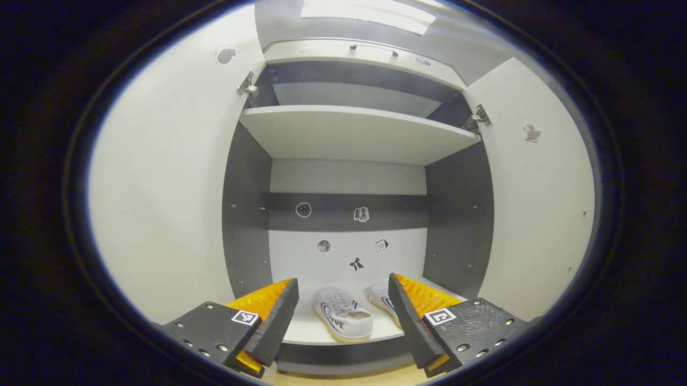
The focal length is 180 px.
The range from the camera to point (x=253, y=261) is 13.4 inches.
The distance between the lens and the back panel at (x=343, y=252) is 19.9 inches.
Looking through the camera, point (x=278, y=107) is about 9.7 inches away.
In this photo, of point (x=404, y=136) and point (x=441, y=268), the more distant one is point (x=441, y=268).
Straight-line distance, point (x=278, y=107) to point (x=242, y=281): 15.3 inches.
